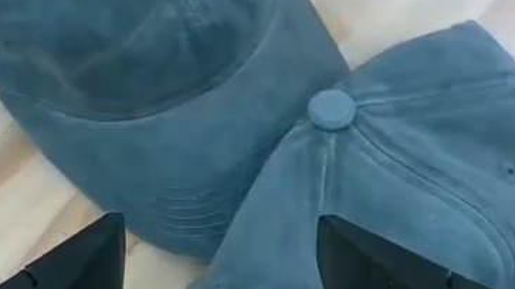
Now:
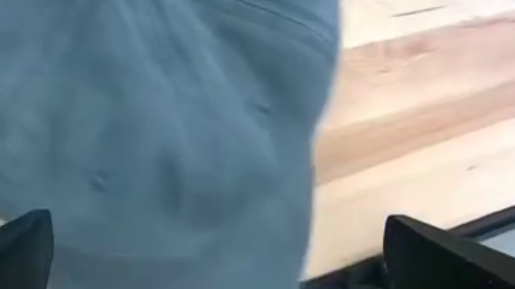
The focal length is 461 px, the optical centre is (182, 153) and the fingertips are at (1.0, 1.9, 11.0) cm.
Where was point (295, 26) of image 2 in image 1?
[496, 89]
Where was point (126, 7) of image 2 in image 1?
[365, 154]
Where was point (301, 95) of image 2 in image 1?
out of view
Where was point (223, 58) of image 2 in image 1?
[453, 149]
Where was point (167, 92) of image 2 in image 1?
[443, 207]
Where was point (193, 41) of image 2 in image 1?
[428, 152]
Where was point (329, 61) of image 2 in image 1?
out of view
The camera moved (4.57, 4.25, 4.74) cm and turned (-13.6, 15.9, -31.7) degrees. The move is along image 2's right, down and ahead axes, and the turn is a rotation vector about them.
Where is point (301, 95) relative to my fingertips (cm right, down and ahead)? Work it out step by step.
Match in image 1: out of view, so can't triangulate
Depth ~ 22.4 cm
Right of the camera = (x - centre x) * depth / focal length = (301 - 182) * 22.4 / 461 = 5.8 cm
Down from the camera = (y - centre y) * depth / focal length = (95 - 153) * 22.4 / 461 = -2.8 cm
Offset = (right, down, depth) - fingertips = (5.8, -2.8, 22.4) - (1.0, 1.9, 11.0) = (4.8, -4.7, 11.4) cm
Would the fingertips close on that exact spot? no
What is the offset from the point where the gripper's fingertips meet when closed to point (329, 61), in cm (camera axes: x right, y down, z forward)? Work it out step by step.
Match in image 1: out of view, so can't triangulate
Depth ~ 22.1 cm
Right of the camera = (x - centre x) * depth / focal length = (329 - 182) * 22.1 / 461 = 7.0 cm
Down from the camera = (y - centre y) * depth / focal length = (61 - 153) * 22.1 / 461 = -4.4 cm
Offset = (right, down, depth) - fingertips = (7.0, -4.4, 22.1) - (1.0, 1.9, 11.0) = (6.0, -6.3, 11.1) cm
Would the fingertips close on that exact spot? no
